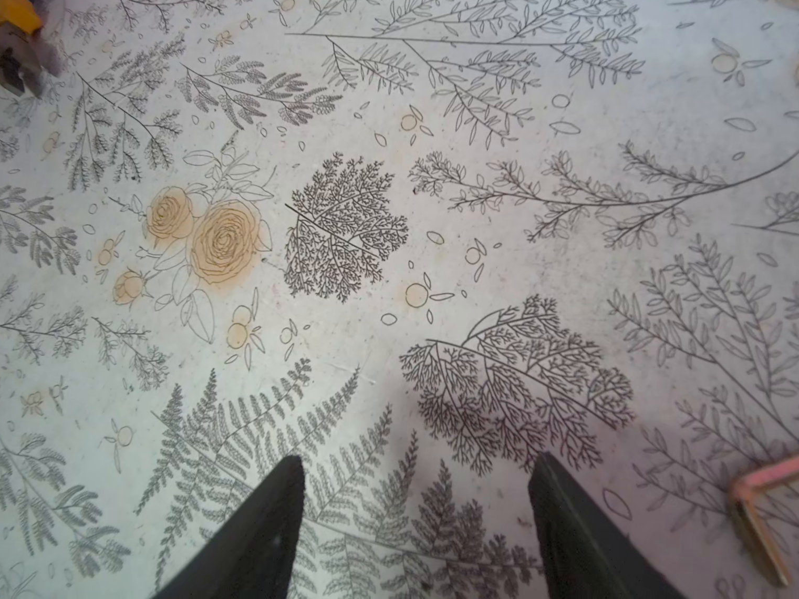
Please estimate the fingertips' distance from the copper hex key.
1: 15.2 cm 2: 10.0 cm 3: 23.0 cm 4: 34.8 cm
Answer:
2: 10.0 cm
